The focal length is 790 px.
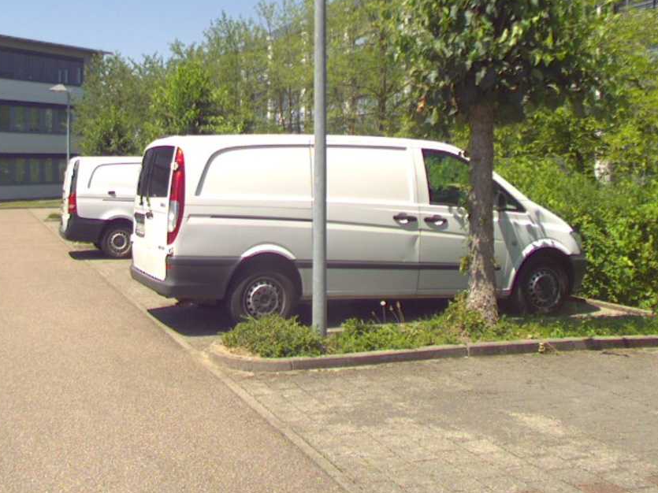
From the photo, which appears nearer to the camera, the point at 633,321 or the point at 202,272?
the point at 202,272

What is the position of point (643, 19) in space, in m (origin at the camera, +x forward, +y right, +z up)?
(12.22, 4.52, 3.26)

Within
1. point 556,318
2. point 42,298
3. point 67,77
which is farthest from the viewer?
point 67,77

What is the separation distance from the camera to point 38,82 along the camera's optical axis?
47370 mm

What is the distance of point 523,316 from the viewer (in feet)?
29.3

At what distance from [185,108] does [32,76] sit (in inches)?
1384

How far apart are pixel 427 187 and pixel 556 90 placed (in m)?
1.64

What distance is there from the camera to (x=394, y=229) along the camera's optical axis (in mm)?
8005

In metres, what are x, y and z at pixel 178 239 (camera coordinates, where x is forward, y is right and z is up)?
(7.07, -1.37, 0.06)

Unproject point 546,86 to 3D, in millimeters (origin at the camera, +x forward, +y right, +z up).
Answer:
(6842, 1769, 1305)

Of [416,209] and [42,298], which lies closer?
[416,209]

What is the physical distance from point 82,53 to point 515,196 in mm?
46459

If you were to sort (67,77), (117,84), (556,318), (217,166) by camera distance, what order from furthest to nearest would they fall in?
(67,77)
(117,84)
(556,318)
(217,166)

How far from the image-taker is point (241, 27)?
37.5 meters

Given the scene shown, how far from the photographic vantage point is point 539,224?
878 cm

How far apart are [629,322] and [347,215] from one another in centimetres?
266

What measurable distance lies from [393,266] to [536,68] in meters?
2.24

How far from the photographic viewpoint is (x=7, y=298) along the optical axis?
949 cm

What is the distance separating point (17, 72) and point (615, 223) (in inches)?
1725

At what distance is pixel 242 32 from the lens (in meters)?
37.9

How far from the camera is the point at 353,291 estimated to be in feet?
25.8

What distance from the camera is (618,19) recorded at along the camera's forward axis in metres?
6.51

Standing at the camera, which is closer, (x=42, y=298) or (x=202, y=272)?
(x=202, y=272)
